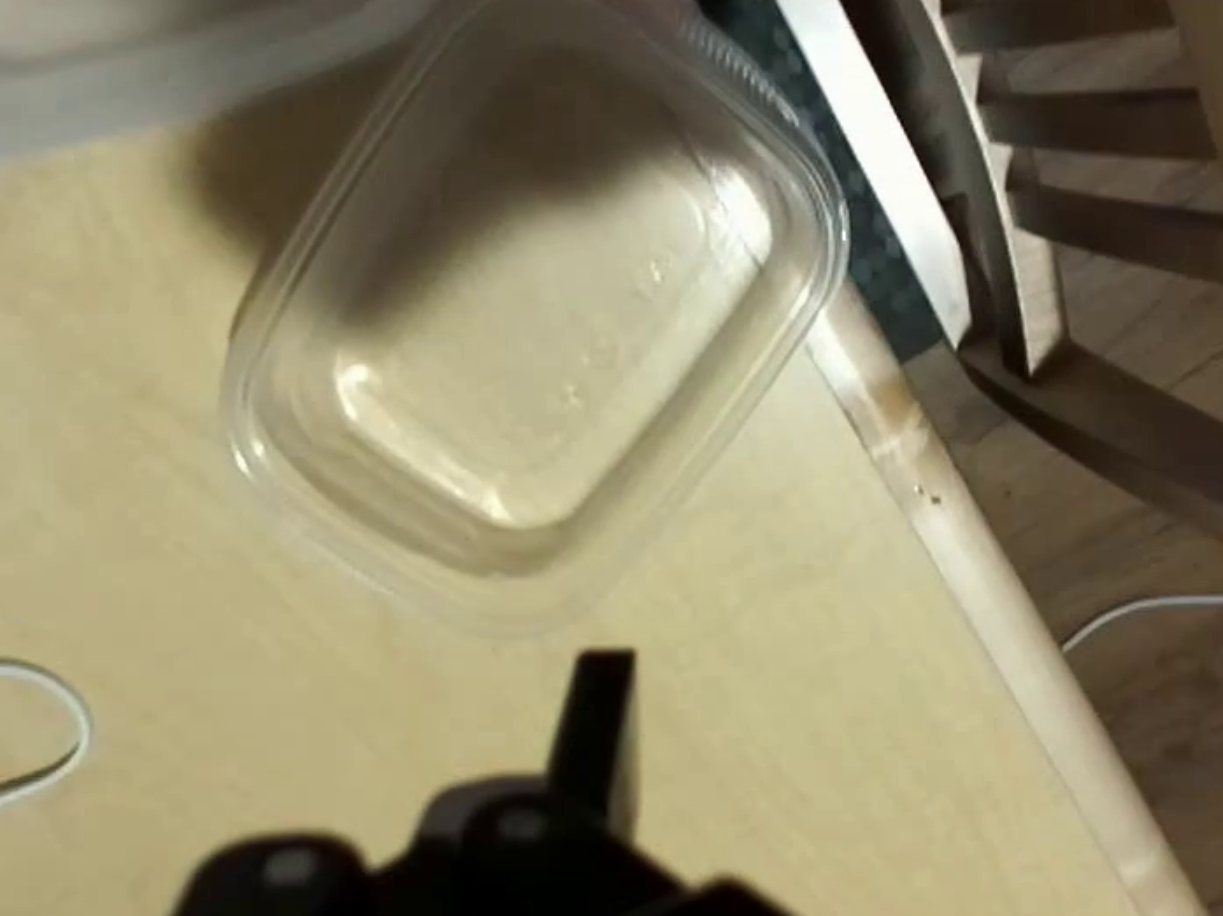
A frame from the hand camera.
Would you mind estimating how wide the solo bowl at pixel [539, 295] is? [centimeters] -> around 16.9 cm
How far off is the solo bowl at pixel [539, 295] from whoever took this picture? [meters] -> around 0.470 m
